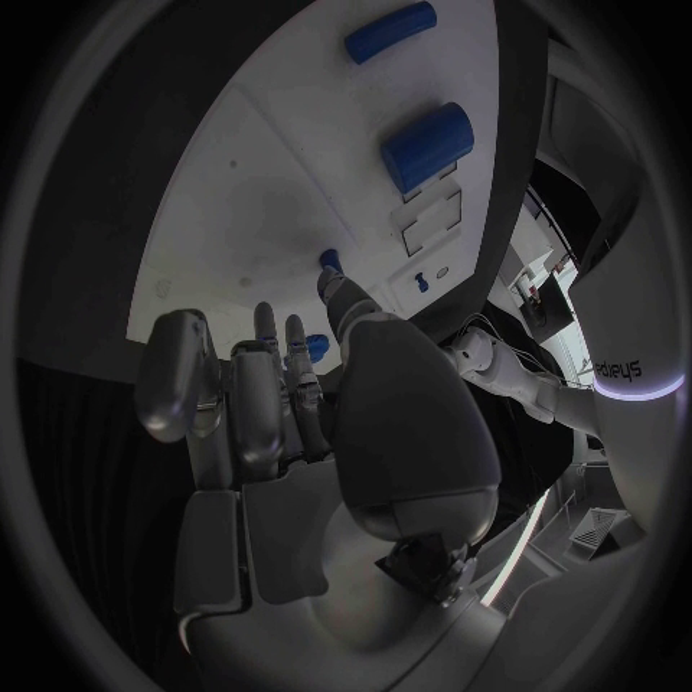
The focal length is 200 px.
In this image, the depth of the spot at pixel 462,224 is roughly 0.196 m.
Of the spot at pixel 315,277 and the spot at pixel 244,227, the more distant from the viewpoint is the spot at pixel 315,277.
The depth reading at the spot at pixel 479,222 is 0.205 m.
